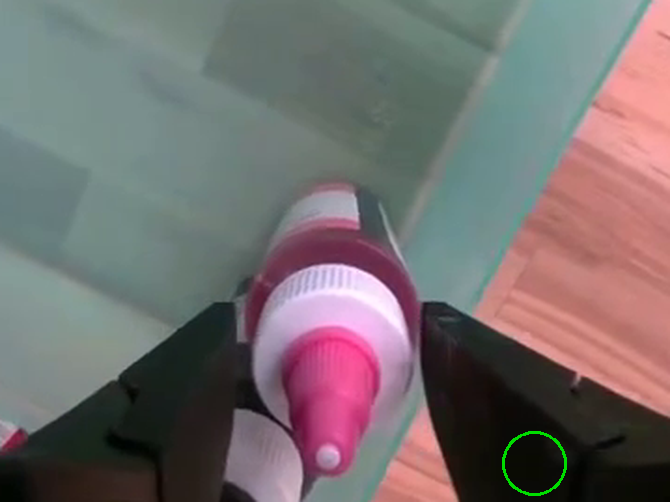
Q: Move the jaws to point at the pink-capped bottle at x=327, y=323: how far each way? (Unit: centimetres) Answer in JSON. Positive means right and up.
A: {"right_cm": -0.2, "up_cm": 0.3}
